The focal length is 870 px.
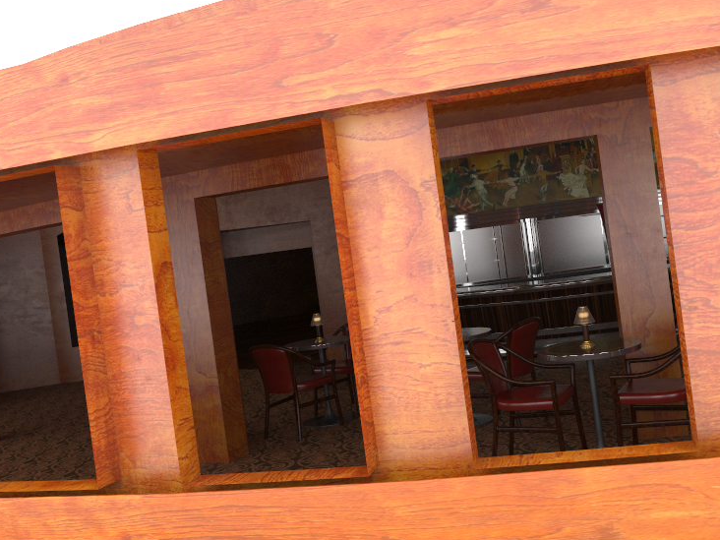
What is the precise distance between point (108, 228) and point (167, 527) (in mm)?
1335

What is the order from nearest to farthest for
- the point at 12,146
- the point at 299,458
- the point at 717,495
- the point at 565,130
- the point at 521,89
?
the point at 717,495 → the point at 521,89 → the point at 12,146 → the point at 565,130 → the point at 299,458

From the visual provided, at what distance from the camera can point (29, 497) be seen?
13.2ft

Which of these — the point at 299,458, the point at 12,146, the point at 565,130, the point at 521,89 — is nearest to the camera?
the point at 521,89

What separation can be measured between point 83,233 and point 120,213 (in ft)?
0.65

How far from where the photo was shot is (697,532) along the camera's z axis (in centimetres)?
314

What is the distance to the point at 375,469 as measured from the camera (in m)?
3.65

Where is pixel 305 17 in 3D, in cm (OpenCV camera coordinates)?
(-21, -98, 338)

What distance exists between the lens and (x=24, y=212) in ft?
25.7

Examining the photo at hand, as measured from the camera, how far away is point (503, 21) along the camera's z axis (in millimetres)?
3190

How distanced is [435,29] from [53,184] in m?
4.00

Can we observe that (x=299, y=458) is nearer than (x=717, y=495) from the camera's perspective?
No

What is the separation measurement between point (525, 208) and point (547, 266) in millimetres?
1132

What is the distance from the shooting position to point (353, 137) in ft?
11.8

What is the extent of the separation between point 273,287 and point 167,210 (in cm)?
2130

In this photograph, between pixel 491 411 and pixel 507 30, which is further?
pixel 491 411

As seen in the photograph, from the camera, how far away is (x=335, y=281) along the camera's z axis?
15.0 metres

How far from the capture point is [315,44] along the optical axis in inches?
133

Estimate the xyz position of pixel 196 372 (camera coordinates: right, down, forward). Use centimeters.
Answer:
(-127, 79, 687)

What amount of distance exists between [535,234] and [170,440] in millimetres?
11940

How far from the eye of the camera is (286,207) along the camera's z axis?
1482cm

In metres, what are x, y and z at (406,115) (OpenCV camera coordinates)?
(0.19, -0.63, 3.52)

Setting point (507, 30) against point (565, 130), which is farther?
point (565, 130)
